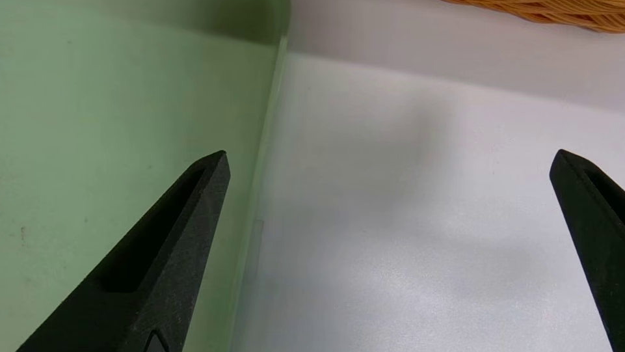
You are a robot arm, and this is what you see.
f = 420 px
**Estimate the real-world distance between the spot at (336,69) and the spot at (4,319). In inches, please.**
7.9

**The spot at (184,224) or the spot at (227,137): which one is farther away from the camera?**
spot at (227,137)

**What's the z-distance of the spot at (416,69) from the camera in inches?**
8.4

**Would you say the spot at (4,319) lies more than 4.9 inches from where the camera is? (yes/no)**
yes

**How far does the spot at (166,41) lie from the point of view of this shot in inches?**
8.7

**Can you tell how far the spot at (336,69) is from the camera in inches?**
8.5

